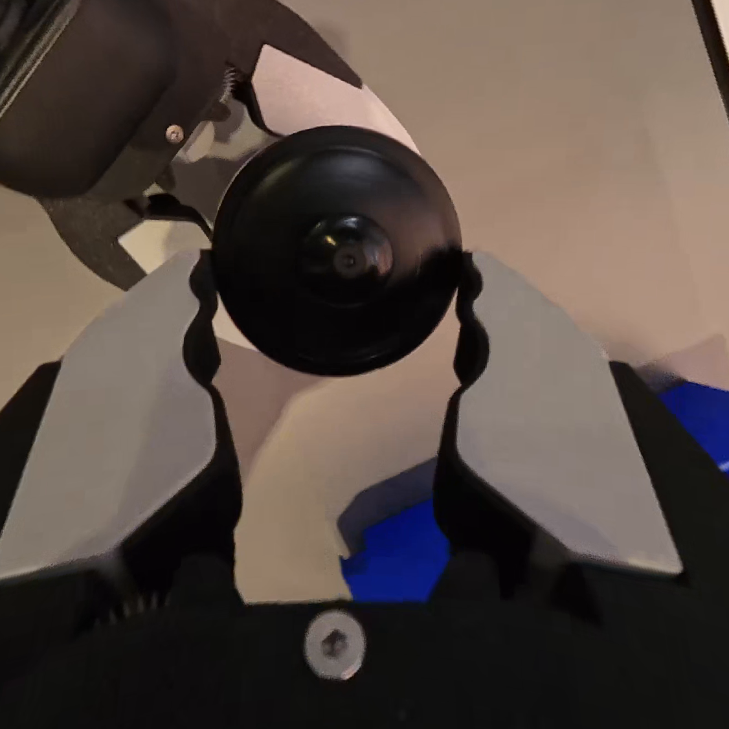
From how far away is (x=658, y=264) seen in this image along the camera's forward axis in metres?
0.37

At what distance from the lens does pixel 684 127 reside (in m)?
0.35

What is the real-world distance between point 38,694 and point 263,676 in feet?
0.07

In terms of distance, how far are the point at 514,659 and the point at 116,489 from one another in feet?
0.17

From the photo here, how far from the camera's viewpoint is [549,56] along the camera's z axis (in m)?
0.32

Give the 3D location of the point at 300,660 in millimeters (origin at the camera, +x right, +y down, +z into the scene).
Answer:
(-6, 27, 55)

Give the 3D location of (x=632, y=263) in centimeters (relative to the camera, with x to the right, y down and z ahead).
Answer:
(18.8, -7.7, 36.9)

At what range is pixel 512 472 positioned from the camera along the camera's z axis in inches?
2.99

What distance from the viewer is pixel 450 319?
1.177 ft

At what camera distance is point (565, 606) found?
0.07 m

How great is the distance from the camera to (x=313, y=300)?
0.412 feet

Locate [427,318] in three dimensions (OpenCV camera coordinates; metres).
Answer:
(0.016, -0.014, 0.136)

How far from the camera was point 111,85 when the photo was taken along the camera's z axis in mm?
83

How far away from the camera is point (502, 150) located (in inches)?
13.04
